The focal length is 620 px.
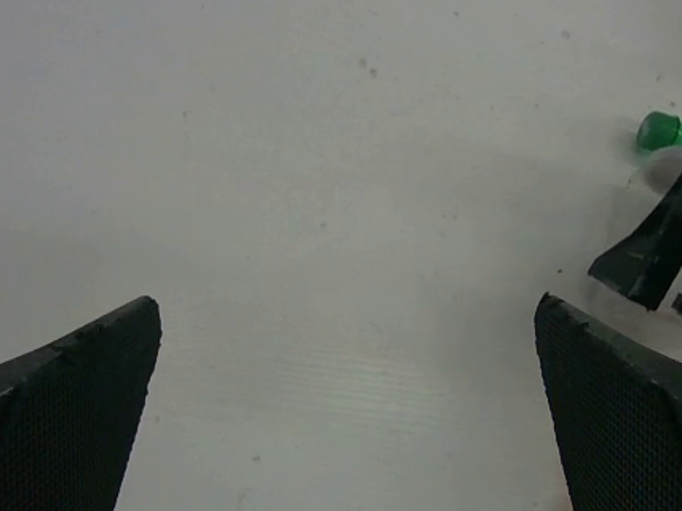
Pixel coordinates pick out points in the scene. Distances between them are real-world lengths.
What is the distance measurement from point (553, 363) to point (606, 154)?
1.305 feet

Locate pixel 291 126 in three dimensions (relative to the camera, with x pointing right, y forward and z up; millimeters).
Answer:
(-35, 444, 92)

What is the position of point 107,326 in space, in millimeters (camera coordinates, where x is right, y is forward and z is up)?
(-47, 129, -14)

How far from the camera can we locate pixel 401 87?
0.470m

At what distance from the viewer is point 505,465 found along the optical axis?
1.282 ft

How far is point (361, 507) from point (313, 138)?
0.246 meters

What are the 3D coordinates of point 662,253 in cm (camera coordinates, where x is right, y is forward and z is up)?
(17.5, 33.0, 0.1)

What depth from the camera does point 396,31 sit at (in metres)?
0.487

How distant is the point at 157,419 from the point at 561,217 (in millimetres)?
309

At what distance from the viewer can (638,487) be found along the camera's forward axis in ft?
0.298

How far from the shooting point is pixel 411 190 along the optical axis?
17.44 inches

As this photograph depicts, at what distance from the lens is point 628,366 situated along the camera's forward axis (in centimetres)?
9.6

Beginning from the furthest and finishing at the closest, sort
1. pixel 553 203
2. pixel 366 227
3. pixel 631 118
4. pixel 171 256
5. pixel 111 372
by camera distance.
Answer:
pixel 631 118, pixel 553 203, pixel 366 227, pixel 171 256, pixel 111 372

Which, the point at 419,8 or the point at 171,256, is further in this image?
the point at 419,8

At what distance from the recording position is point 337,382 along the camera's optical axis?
0.392 metres

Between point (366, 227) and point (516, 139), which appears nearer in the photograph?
point (366, 227)

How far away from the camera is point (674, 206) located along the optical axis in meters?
0.324

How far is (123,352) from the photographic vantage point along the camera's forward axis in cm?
13.5

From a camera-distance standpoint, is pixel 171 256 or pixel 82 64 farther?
pixel 82 64

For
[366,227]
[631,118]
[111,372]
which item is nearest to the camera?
[111,372]

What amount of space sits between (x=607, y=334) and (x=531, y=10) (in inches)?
18.70

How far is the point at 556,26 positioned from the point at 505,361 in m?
0.296

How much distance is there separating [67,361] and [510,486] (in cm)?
34.0
